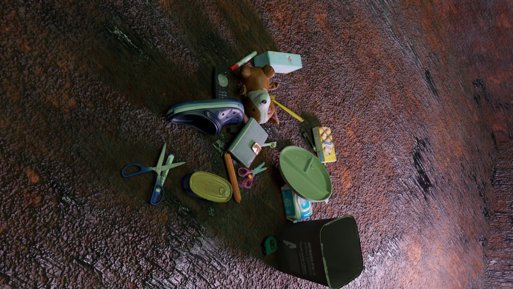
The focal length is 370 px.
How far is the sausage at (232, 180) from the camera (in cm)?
112.3
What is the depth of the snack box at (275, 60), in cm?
130.2
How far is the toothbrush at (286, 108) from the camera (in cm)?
134.0
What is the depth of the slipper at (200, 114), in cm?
104.5
